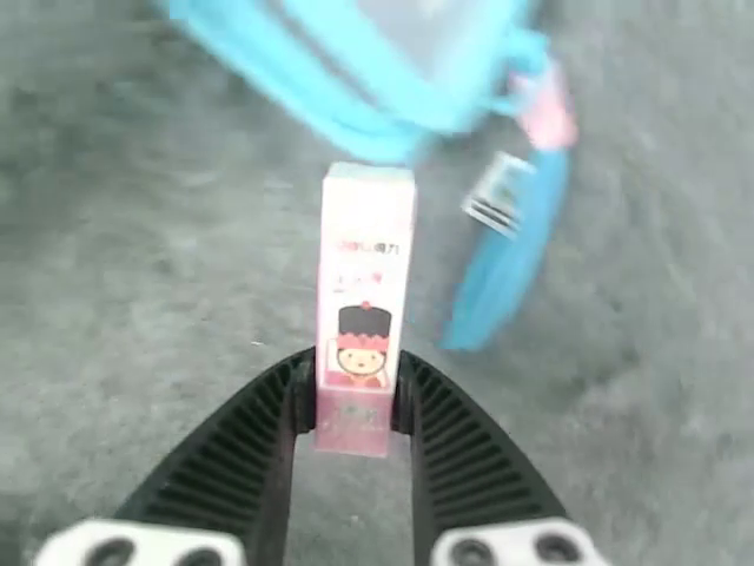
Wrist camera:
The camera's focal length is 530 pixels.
### Looking at the picture, what's the actual width of the pink eraser box?
19 millimetres.

### Along whichever side is longest, how long is the pink eraser box?
66 millimetres.

